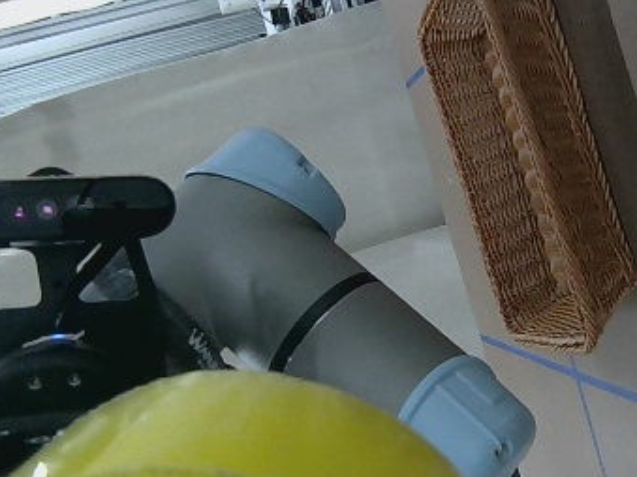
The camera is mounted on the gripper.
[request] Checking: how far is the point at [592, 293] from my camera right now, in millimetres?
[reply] I'd estimate 673 millimetres.
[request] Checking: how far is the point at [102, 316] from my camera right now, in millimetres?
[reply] I'd estimate 340 millimetres.
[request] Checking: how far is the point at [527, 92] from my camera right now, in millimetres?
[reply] I'd estimate 682 millimetres.
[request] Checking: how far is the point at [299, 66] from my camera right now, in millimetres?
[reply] I'd estimate 1707 millimetres.
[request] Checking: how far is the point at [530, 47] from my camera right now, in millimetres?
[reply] I'd estimate 689 millimetres.
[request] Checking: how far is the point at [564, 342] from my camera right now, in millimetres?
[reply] I'd estimate 721 millimetres.
